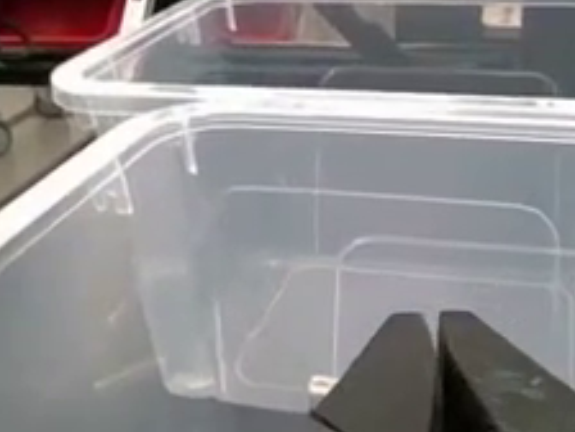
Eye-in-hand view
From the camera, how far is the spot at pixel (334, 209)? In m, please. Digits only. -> 0.285
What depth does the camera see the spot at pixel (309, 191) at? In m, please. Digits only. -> 0.284
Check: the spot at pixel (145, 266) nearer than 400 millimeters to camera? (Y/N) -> Y
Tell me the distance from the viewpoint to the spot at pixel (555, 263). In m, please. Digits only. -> 0.272
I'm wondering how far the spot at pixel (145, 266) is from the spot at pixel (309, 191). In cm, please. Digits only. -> 6.1
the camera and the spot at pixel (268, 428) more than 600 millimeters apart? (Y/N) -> N
